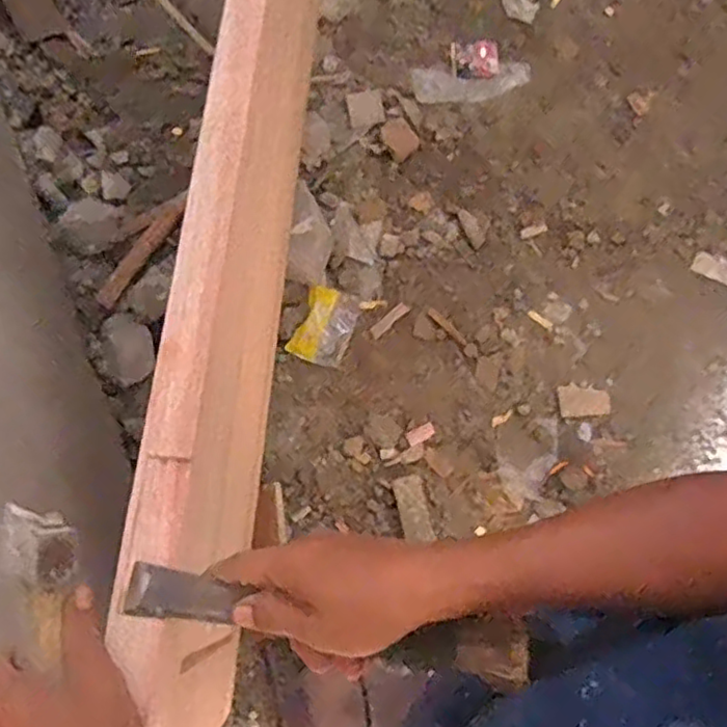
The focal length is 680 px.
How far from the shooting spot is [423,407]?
4.250 ft

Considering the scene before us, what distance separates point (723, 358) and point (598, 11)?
77.3 centimetres

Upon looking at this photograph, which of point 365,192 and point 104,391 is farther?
point 365,192

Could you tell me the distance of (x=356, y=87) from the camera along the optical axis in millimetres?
1413

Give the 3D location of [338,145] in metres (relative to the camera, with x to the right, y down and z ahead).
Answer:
(-0.052, -0.446, 1.400)

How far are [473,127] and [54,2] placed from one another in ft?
2.864

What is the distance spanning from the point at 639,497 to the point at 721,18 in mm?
1451

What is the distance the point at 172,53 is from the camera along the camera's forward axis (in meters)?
1.429

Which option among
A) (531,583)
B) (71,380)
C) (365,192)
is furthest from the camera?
(365,192)

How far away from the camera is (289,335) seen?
1.283m

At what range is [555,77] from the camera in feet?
4.656

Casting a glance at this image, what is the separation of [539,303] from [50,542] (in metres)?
1.103

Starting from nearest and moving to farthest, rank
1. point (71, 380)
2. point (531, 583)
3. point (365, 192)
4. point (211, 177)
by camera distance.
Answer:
point (531, 583) < point (211, 177) < point (71, 380) < point (365, 192)

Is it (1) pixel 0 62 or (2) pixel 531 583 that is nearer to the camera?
(2) pixel 531 583

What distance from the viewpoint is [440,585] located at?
1.240 ft

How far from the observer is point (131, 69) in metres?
1.412

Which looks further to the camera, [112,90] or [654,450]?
[112,90]

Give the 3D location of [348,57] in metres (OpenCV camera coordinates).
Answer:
(-0.032, -0.640, 1.431)

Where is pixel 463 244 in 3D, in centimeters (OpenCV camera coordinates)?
(20.1, -23.9, 137.1)

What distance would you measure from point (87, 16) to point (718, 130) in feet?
4.340

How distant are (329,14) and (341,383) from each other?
80.1 cm

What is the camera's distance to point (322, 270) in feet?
4.342

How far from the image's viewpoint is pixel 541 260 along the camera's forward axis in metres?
1.362
